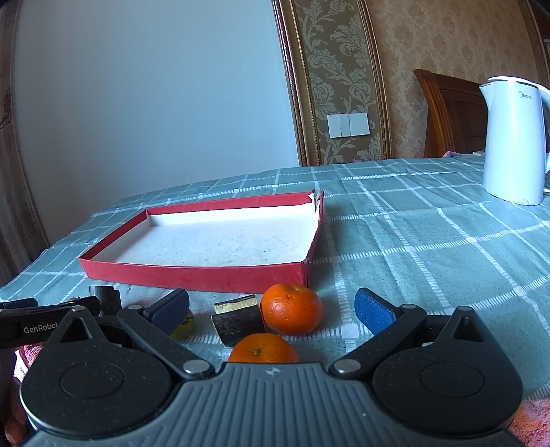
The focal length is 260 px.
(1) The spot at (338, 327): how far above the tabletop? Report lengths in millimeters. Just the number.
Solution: 0
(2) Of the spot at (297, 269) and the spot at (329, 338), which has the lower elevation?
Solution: spot at (329, 338)
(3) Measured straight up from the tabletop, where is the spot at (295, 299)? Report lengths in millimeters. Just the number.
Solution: 34
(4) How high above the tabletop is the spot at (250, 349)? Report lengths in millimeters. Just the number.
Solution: 34
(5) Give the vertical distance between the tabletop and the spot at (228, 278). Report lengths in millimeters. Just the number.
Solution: 21
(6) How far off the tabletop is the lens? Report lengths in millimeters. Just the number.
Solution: 150
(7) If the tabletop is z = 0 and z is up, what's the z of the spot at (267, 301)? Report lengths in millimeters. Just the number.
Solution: 33
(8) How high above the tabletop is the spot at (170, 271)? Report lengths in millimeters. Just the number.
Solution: 28
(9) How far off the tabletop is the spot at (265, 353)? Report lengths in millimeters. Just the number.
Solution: 33
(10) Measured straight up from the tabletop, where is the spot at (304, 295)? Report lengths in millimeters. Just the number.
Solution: 34
